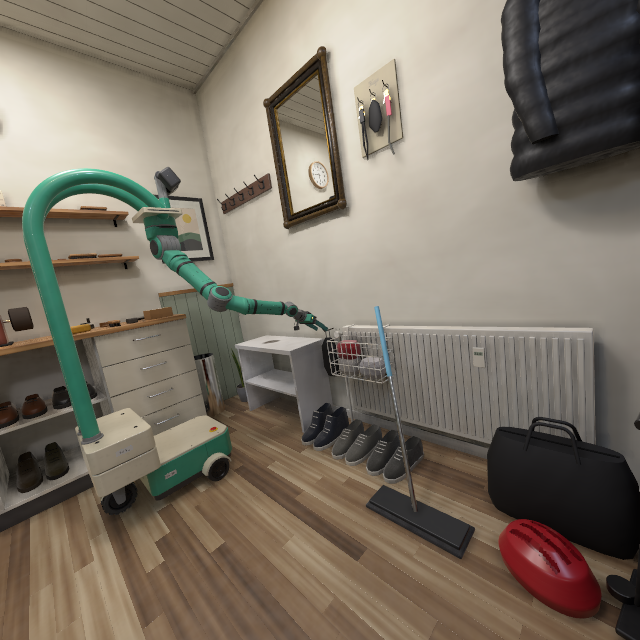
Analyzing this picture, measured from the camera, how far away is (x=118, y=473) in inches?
47.90

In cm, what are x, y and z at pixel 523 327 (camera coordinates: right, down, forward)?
(79.4, 2.9, 113.8)

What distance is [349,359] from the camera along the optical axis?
1602 millimetres

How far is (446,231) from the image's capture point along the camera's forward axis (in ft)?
4.270

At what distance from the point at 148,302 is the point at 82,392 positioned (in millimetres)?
1119

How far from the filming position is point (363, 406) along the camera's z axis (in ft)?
5.769

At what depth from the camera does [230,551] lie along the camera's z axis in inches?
43.34

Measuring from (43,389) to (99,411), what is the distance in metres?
0.340

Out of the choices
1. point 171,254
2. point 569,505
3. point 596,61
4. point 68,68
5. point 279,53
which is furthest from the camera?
point 68,68

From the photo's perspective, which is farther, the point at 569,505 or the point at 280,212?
the point at 280,212

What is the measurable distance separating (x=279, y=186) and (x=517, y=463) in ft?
6.276

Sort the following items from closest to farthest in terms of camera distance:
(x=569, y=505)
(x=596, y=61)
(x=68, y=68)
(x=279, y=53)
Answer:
(x=596, y=61) → (x=569, y=505) → (x=279, y=53) → (x=68, y=68)

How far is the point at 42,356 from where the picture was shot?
70.62 inches

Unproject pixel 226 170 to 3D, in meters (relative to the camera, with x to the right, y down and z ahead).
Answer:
(-0.766, -1.224, 2.388)

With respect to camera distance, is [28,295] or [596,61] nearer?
[596,61]

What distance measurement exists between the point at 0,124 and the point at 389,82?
2190mm

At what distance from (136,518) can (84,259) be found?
4.989 feet

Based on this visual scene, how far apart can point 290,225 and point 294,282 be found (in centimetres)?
39.1

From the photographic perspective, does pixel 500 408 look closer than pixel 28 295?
Yes

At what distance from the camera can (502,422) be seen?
1.224m

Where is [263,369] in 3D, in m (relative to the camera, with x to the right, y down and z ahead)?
(-0.466, 0.409, 2.407)

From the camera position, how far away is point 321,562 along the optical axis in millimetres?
1004

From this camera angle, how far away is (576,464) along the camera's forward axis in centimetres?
91.2
